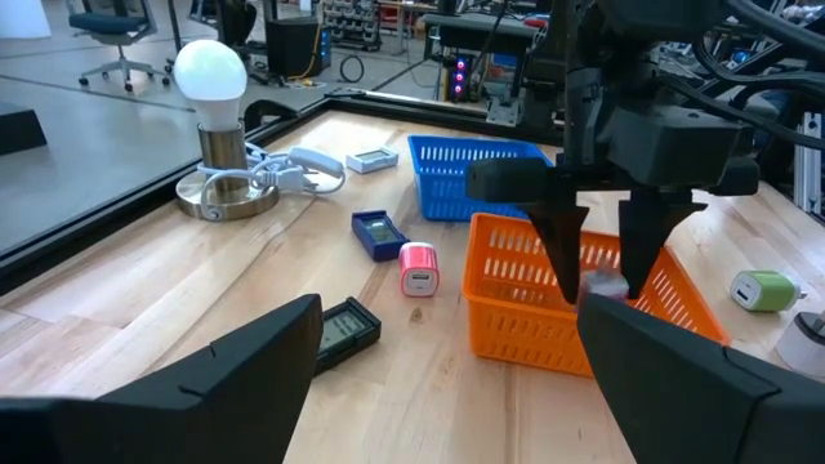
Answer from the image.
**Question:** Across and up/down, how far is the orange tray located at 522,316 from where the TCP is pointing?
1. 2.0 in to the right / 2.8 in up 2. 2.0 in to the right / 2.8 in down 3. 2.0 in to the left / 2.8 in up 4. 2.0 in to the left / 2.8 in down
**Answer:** 2. 2.0 in to the right / 2.8 in down

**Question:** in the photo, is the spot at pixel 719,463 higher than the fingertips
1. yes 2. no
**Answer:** 2. no

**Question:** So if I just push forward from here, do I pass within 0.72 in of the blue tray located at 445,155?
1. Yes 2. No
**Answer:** 2. No

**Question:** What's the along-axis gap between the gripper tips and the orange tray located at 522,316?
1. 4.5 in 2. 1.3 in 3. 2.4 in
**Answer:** 1. 4.5 in

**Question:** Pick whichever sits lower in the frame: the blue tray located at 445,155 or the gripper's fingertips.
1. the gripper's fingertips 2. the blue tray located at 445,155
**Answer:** 1. the gripper's fingertips

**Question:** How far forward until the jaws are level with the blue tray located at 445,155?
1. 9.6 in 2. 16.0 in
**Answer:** 2. 16.0 in

